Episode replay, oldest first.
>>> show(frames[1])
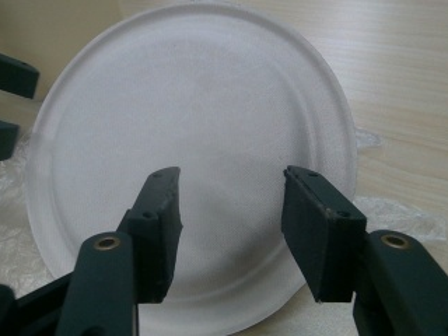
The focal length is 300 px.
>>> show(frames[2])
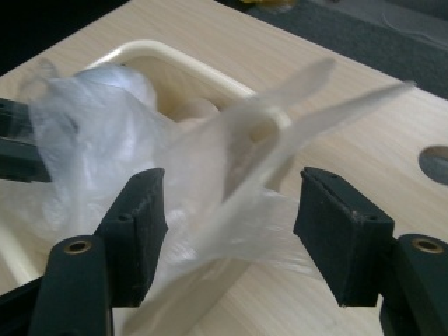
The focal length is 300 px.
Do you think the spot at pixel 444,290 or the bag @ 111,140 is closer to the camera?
spot at pixel 444,290
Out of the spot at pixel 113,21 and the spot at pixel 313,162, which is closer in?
spot at pixel 313,162
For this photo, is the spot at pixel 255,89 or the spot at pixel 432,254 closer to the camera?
spot at pixel 432,254
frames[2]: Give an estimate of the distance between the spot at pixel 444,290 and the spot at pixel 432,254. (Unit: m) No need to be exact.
0.01
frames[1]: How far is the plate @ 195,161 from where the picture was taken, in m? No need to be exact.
0.15
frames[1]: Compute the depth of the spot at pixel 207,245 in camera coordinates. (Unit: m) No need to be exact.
0.14
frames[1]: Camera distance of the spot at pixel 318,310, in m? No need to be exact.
0.15
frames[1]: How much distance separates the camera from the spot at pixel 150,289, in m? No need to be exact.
0.07
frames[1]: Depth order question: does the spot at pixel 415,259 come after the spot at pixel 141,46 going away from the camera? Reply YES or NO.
NO.
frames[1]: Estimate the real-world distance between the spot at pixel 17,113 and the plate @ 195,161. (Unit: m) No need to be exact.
0.22
